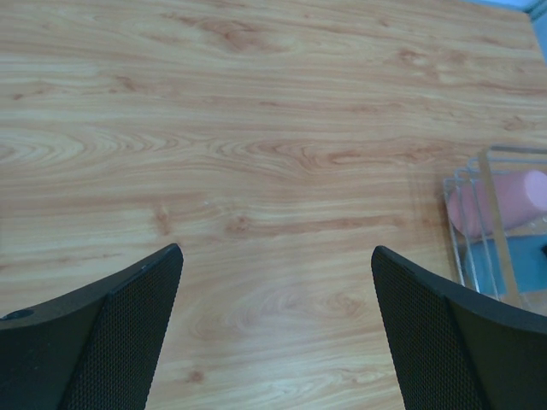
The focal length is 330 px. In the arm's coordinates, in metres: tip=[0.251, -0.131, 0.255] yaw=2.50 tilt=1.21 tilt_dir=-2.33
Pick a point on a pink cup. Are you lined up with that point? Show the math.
Pink cup: at (521, 191)
Spot straight below the gripper: (212, 293)
Gap right in the image ≈ 0.333 m
Gap up in the image ≈ 0.113 m
Image right, in the arm's axes = (cos(yaw), sin(yaw)) = (cos(2.50), sin(2.50)) = (-0.801, 0.598)
Image up, in the arm's axes = (-sin(yaw), cos(yaw)) = (-0.598, -0.801)
Move = gap right × image right + gap up × image up = 0.333 × (-0.801, 0.598) + 0.113 × (-0.598, -0.801) = (-0.334, 0.109) m
Target = tip + move = (0.251, -0.131) + (-0.334, 0.109) = (-0.083, -0.022) m
Distance to move = √((-0.334)² + 0.109²) = 0.351 m
Lined up (within 0.02 m)? 0.351 ≥ 0.02, so no
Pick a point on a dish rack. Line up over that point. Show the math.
Dish rack: at (514, 265)
Spot straight below the gripper: (212, 293)
Gap right in the image ≈ 0.344 m
Gap up in the image ≈ 0.034 m
Image right, in the arm's axes = (cos(yaw), sin(yaw)) = (cos(2.50), sin(2.50)) = (-0.801, 0.598)
Image up, in the arm's axes = (-sin(yaw), cos(yaw)) = (-0.598, -0.801)
Move = gap right × image right + gap up × image up = 0.344 × (-0.801, 0.598) + 0.034 × (-0.598, -0.801) = (-0.296, 0.178) m
Target = tip + move = (0.251, -0.131) + (-0.296, 0.178) = (-0.045, 0.047) m
Distance to move = √((-0.296)² + 0.178²) = 0.345 m
Lined up before moving (within 0.02 m)? 0.345 ≥ 0.02, so no
